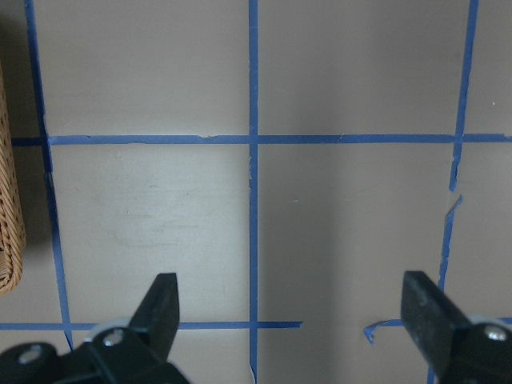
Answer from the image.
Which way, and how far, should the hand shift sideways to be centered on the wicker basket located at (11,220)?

left by 27.2 centimeters

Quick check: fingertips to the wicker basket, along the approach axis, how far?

21.2 centimeters

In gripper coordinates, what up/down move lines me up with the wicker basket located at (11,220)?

down by 3.7 centimeters

